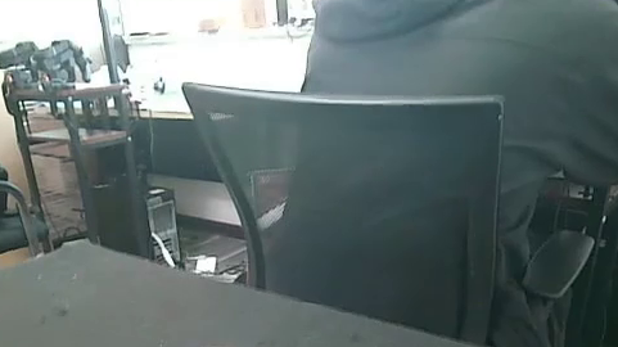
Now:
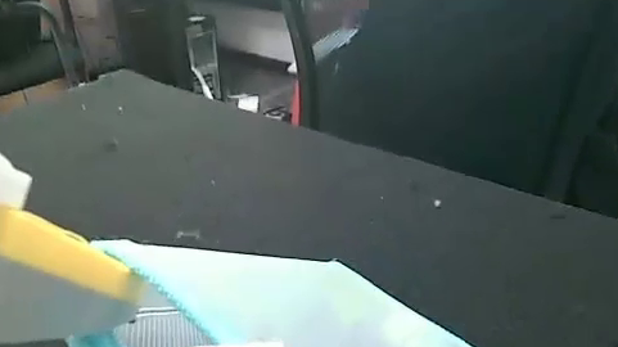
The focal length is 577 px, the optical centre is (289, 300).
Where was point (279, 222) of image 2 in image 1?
out of view
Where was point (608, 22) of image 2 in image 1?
[516, 189]
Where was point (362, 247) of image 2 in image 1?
out of view
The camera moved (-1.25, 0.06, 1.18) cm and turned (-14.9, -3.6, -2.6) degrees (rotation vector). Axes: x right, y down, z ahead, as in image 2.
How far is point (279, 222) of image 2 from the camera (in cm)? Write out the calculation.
Same point in image 1: out of view, so can't triangulate
Depth ≈ 41.1 cm
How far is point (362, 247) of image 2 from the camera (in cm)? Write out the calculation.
Same point in image 1: out of view, so can't triangulate
Depth ≈ 38.5 cm
